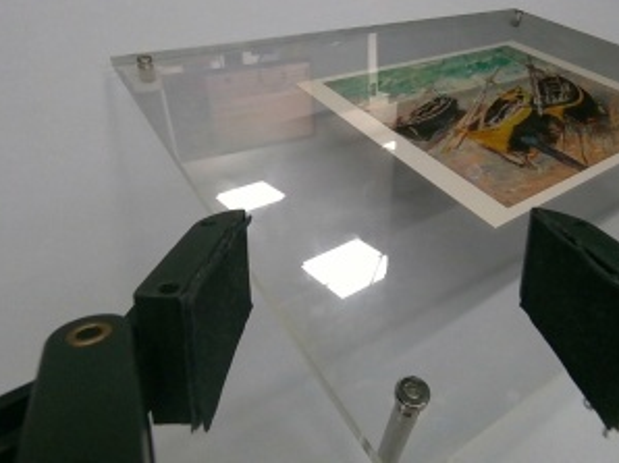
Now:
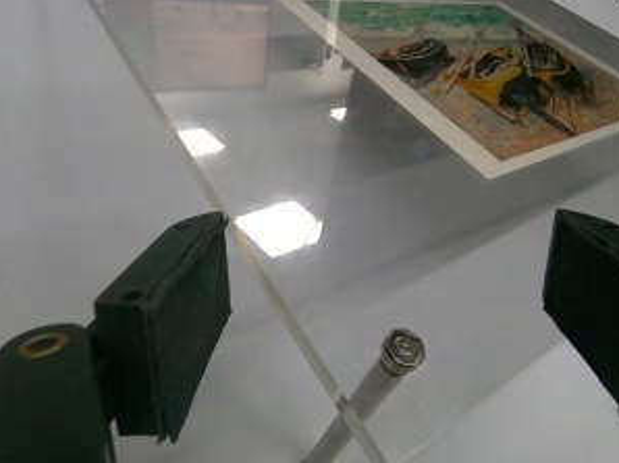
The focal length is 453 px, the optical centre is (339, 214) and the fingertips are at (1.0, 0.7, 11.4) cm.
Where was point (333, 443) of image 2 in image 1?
out of view
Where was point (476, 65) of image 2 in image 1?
[486, 114]
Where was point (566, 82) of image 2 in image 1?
[578, 113]
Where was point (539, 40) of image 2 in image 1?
[551, 73]
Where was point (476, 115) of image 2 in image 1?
[485, 165]
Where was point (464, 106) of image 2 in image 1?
[473, 159]
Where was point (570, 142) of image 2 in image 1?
[580, 175]
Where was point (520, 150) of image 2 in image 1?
[527, 193]
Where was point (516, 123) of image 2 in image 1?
[524, 166]
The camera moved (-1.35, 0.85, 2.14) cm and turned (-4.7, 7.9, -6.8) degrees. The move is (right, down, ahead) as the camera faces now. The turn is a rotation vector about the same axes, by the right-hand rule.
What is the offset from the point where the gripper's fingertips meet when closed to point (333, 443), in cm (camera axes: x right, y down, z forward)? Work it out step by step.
Same point in image 1: out of view, so can't triangulate
Estimated depth ≈ 11.2 cm
Right of the camera = (x - centre x) × depth / focal length = (333 - 339) × 11.2 / 453 = -0.1 cm
Down from the camera = (y - centre y) × depth / focal length = (443 - 214) × 11.2 / 453 = 5.7 cm
Offset = (right, down, depth) - fingertips = (-0.1, 5.7, 11.2) - (1.0, 0.7, 11.4) = (-1.1, 5.0, -0.2) cm
Between the fingers? no
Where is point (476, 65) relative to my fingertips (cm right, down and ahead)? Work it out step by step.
Same point in image 1: (486, 114)
Lens distortion: small
Without the rotation = (486, 114) rotated by (4.7, -7.9, 6.8) degrees = (434, 93)
Disparity in x = 434 - 476 = -42 px
Pixels from centre = 434 - 339 = 95 px
Depth = (focal length × move right - pixels from centre × move ahead) / disparity = (453 × (-1.35) - 95 × 2.14) / (-42) = (-611.55 - 203.3) / (-42) = -814.85 / (-42) = 19.4 cm
Right of the camera = (x - centre x) × depth / focal length = (476 - 339) × 19.4 / 453 = 5.9 cm
Down from the camera = (y - centre y) × depth / focal length = (65 - 214) × 19.4 / 453 = -6.4 cm
Offset = (right, down, depth) - fingertips = (5.9, -6.4, 19.4) - (1.0, 0.7, 11.4) = (4.9, -7.1, 8.0) cm
Between the fingers? no
